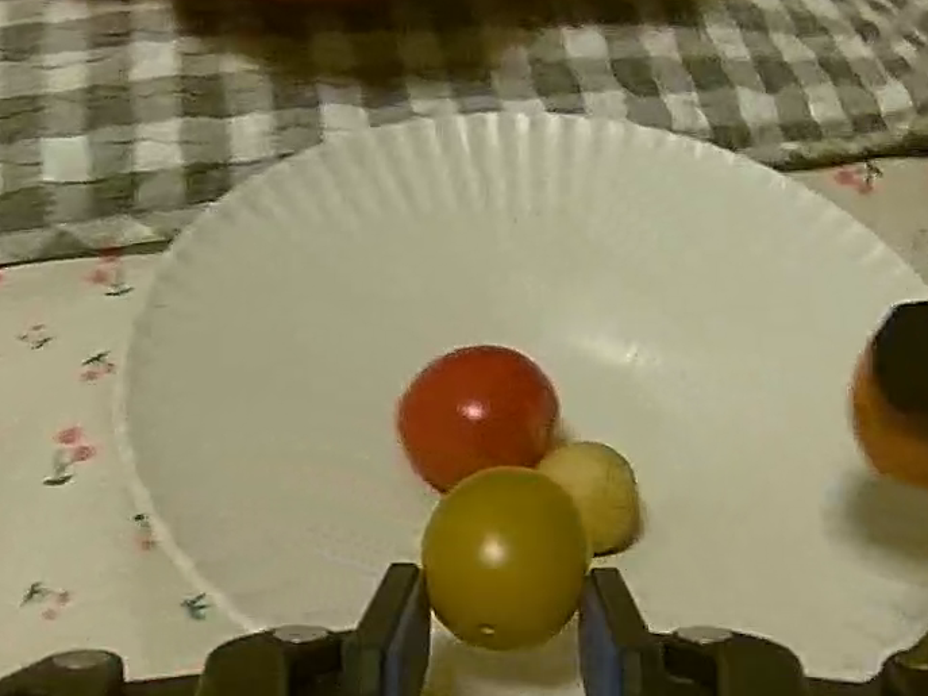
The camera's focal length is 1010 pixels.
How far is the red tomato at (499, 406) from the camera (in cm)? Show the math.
Real size ≈ 3.8 cm
Edges: (398, 436), (554, 390)
Apparent size = √((554 - 398)² + (436 - 390)²) = 163 px
Depth = focal length × real size / apparent size = 1010 × 3.8 / 163 = 23.5 cm
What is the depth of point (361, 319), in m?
0.270
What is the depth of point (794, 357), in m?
0.269
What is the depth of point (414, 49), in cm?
34.1
